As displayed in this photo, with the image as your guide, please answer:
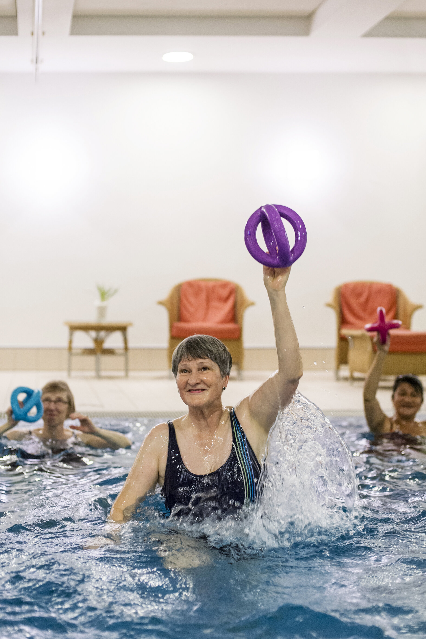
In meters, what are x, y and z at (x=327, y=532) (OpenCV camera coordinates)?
(0.42, 0.78, 2.43)

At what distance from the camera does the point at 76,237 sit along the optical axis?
8.50 m

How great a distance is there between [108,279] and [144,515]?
21.4 ft

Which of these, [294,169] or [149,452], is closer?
[149,452]

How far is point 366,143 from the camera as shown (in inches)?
346

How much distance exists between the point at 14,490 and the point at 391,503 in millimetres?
1707

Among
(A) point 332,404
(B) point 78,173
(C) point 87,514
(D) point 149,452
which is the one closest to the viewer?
(D) point 149,452

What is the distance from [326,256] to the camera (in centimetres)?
879

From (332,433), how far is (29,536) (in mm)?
1258

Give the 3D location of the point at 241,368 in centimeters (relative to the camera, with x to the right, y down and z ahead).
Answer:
(33, 57, 770)

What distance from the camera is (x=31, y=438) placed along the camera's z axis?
386 centimetres

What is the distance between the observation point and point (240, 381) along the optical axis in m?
7.66

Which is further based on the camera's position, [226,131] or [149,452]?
[226,131]

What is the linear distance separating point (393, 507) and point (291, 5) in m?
5.54

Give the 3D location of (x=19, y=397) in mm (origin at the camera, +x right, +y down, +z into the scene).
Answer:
(-1818, 730, 6243)

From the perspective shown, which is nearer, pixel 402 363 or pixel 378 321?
pixel 378 321

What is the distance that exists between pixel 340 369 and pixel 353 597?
22.2 feet

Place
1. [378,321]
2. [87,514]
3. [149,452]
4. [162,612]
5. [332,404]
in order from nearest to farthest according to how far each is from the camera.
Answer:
[162,612]
[149,452]
[87,514]
[378,321]
[332,404]

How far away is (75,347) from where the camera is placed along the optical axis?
336 inches

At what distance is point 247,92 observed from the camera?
867 cm

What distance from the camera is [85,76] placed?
8.44 meters

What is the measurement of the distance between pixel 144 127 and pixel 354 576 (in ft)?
24.3

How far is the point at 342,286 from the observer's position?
798 centimetres
